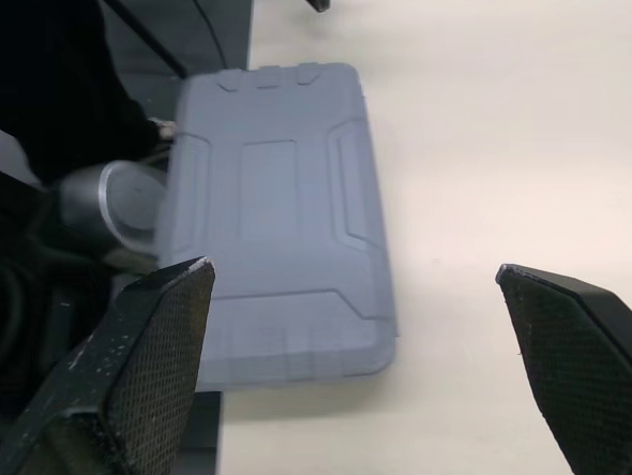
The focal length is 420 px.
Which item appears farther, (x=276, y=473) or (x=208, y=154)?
(x=208, y=154)

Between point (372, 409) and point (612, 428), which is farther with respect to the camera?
point (372, 409)

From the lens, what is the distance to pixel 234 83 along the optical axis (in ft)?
0.881

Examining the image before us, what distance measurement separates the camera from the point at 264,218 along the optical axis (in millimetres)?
215

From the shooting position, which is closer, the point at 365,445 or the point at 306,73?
the point at 365,445

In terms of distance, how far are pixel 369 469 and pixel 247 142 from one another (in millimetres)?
184

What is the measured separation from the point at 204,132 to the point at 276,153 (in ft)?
0.157

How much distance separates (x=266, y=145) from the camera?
23.8 centimetres

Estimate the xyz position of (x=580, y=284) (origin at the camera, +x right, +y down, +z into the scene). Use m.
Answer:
(0.049, 0.009, 0.076)

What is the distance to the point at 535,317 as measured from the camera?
8.3 centimetres

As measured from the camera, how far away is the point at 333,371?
19.1 centimetres

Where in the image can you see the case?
[274, 251]

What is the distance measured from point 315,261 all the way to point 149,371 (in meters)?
0.140

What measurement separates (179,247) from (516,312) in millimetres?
166

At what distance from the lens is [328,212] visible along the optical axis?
0.214 metres

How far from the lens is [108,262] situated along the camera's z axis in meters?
0.385

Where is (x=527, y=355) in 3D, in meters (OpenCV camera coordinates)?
(0.044, 0.025, 0.086)

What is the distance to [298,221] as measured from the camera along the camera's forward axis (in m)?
0.212
